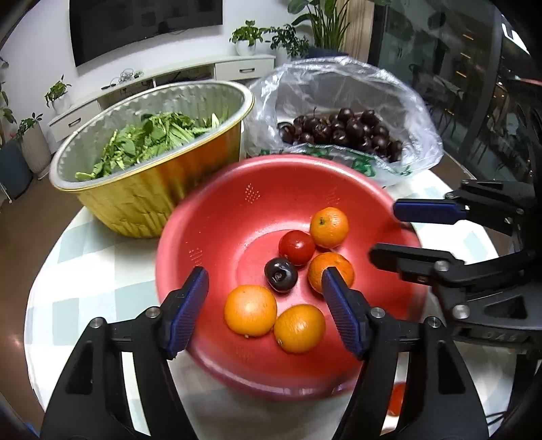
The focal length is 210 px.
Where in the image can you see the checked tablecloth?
[84,271]

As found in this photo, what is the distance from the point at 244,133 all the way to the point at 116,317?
233 millimetres

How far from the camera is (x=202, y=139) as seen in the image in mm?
132

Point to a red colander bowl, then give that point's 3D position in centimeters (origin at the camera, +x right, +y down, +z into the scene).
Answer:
(216,237), at (-4.1, 1.7, 17.6)

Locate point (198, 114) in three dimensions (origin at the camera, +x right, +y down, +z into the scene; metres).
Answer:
(-0.102, -0.157, 0.282)

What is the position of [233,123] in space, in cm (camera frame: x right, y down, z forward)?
(-2.4, -7.3, 14.9)

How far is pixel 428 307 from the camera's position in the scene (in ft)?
0.488

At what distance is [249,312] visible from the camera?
0.124 m

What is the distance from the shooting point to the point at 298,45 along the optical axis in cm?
136.4

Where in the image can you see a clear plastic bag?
(338, 88)

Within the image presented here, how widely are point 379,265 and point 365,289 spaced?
55 millimetres

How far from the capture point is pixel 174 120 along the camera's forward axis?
0.241 metres

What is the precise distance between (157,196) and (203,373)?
144 millimetres

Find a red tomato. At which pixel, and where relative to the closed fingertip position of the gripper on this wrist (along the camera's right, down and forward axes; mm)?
(296, 247), offset (26, -10, 37)

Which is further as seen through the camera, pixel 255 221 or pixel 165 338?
pixel 255 221

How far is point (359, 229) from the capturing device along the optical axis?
184mm

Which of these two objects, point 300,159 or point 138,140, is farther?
point 138,140

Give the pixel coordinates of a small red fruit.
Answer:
(394, 399)

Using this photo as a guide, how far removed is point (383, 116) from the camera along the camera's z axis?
25.9cm

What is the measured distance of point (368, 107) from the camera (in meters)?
0.282

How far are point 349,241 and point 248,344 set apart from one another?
0.429ft

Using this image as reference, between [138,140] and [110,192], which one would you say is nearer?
[110,192]
